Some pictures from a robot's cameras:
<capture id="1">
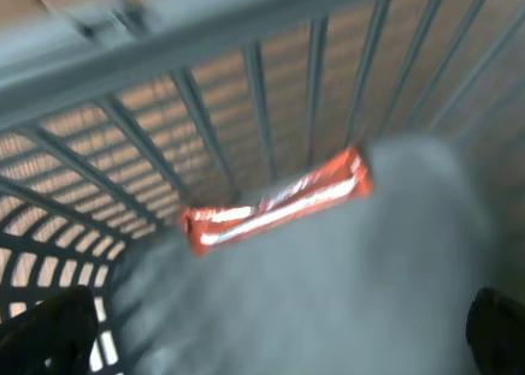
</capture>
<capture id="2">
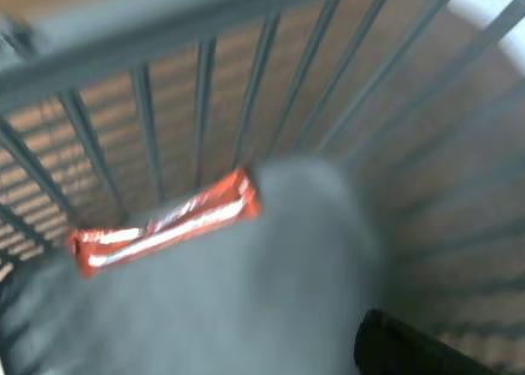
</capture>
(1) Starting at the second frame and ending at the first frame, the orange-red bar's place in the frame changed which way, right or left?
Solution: Right.
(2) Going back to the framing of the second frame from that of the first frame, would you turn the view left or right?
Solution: Right.
